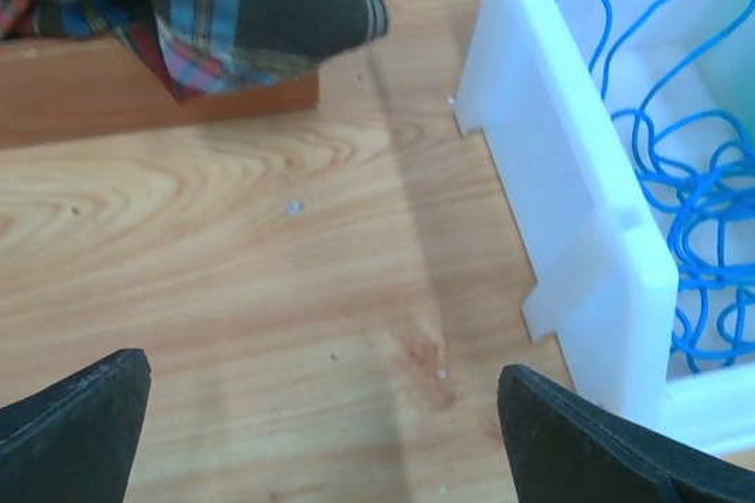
(1) Looking down the gripper's axis, how far ahead of the tips is the plaid cloth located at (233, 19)?
Solution: Approx. 9.9 cm
(2) Give me the side offset to the plaid cloth, measured from the fingertips.
Solution: 2.9 cm left
